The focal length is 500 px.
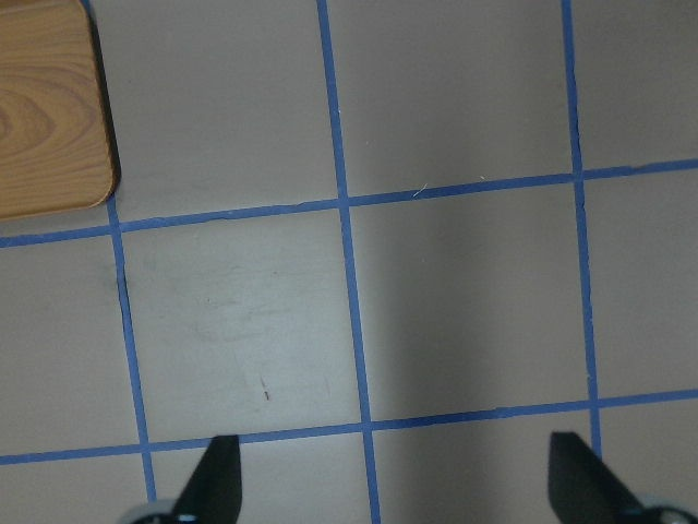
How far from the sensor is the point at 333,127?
0.516 m

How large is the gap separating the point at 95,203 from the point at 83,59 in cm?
14.7

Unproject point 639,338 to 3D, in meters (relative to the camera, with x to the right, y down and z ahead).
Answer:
(0.298, 0.081, 0.525)

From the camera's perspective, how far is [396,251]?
0.523 m

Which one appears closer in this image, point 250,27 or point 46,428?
point 250,27

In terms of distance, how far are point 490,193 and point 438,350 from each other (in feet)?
0.562

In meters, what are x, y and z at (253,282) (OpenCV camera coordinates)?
(-0.105, 0.022, 0.529)

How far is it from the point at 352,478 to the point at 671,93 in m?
0.516

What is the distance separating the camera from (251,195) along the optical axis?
52.2cm

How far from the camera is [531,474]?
0.538m

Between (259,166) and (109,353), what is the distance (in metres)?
0.255

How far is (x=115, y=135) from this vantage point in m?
0.521

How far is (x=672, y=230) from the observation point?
1.692ft

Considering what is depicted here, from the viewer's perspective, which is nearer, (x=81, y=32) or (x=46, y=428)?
(x=81, y=32)

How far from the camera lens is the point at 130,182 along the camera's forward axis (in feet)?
1.719

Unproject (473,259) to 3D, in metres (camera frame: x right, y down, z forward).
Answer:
(0.124, -0.002, 0.522)

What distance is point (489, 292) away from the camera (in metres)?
0.524

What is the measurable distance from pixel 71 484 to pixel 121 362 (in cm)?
14.9

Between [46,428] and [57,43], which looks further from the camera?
[46,428]

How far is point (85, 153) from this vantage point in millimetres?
519

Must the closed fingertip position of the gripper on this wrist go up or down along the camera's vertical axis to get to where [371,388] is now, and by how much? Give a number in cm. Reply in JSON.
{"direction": "down", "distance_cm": 7.6}

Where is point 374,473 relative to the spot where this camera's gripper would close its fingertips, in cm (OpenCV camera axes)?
(1.1, 16.9, 38.1)

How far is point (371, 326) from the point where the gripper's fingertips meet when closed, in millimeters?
370

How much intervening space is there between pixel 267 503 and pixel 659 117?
57.4 centimetres

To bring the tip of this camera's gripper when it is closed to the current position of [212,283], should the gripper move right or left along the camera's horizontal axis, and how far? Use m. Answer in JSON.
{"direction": "left", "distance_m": 0.161}
